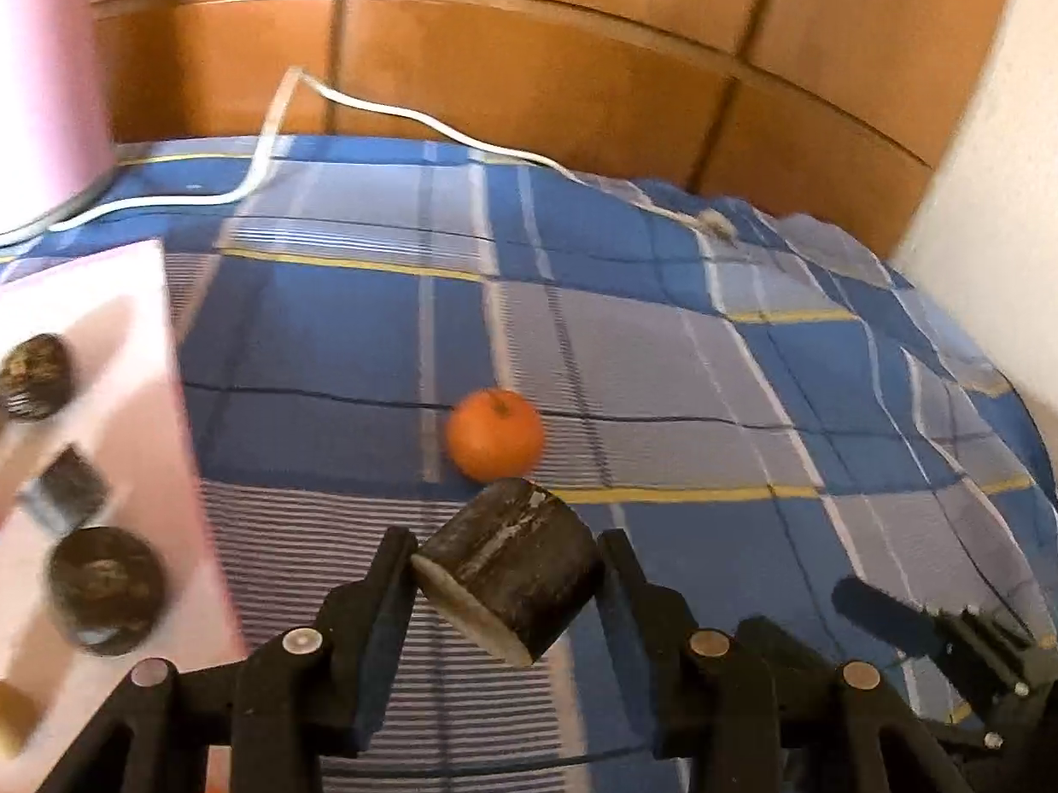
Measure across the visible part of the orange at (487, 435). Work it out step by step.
Physical span ≈ 3.8 cm
Edge pixels: (445, 443), (543, 425)
Span in pixels = √((543 − 445)² + (443 − 425)²) = 100 px
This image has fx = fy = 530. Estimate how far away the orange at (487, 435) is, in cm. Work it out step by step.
Distance from the camera = focal length × physical span / span in pixels = 530 × 3.8 / 100 = 20.1 cm
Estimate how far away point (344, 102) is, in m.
0.371
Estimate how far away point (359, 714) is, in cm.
6.6
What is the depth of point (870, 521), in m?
0.244
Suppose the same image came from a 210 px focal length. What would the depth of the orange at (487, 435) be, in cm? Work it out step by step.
Distance from the camera = focal length × physical span / span in pixels = 210 × 3.8 / 100 = 8.0 cm
